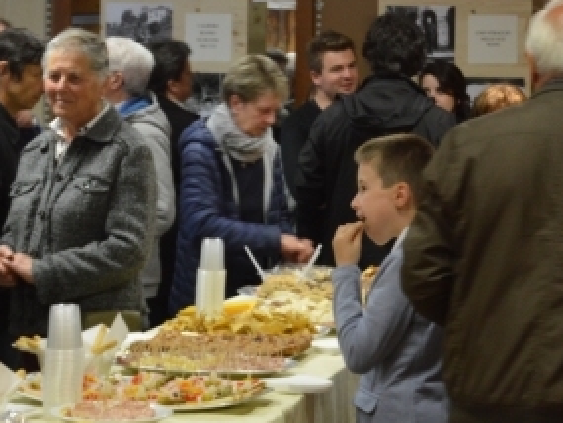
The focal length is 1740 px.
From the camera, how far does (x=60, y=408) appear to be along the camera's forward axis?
12.2ft

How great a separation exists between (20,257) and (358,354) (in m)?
1.27

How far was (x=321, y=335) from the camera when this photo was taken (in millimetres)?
5154

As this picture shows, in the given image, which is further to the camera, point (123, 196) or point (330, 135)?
point (330, 135)

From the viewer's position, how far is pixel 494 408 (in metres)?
3.43

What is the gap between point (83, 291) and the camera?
4.84m

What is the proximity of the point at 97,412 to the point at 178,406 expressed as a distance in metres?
0.30

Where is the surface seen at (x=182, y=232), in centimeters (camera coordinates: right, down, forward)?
(-35, 7, 615)

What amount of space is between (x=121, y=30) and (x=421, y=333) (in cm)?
683

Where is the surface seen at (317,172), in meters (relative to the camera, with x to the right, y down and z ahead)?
(0.12, -0.13, 6.05)

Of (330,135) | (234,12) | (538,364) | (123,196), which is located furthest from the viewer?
(234,12)

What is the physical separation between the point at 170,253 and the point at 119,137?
1741 millimetres

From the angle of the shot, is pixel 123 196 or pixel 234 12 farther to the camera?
pixel 234 12

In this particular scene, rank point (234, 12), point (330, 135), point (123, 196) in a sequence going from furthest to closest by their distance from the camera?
1. point (234, 12)
2. point (330, 135)
3. point (123, 196)

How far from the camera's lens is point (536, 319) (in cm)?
340

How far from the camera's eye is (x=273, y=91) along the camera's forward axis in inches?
239

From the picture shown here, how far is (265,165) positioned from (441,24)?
403cm

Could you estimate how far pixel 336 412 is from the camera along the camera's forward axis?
461cm

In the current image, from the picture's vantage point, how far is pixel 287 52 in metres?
10.5

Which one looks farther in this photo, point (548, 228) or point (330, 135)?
point (330, 135)

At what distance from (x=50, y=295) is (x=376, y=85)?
61.7 inches

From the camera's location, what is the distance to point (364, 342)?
3906 mm

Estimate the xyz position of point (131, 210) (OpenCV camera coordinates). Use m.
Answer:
(-0.42, 0.00, 4.83)
